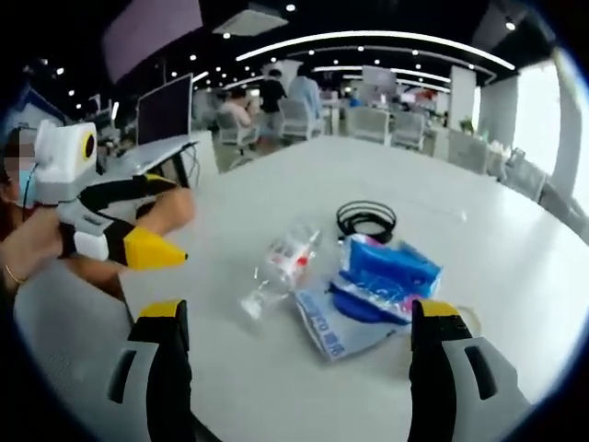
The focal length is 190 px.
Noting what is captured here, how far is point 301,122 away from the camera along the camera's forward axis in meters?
2.313

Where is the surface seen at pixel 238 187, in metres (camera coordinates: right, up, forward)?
(-0.170, 0.086, 0.538)

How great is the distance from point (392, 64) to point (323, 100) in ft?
10.222

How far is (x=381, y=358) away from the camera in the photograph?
164mm

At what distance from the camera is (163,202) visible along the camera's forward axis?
357mm

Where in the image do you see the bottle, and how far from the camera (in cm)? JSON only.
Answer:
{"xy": [281, 267], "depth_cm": 22.9}

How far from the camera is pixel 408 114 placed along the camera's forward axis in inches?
87.55

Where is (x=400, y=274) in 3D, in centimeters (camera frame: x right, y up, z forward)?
(12.8, -7.2, 21.3)

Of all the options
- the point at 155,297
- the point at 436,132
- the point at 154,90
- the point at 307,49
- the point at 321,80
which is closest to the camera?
the point at 155,297

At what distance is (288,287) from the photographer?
233 millimetres

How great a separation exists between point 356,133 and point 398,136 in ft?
2.609

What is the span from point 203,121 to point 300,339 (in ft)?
17.202

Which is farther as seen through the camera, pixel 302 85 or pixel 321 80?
pixel 321 80

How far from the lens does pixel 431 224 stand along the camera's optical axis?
36.2 centimetres

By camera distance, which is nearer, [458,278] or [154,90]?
[458,278]

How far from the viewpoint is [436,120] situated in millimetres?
3710

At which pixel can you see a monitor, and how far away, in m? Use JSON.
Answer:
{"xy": [166, 110], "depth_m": 0.505}

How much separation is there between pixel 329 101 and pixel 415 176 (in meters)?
3.049

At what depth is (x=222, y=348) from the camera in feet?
0.596
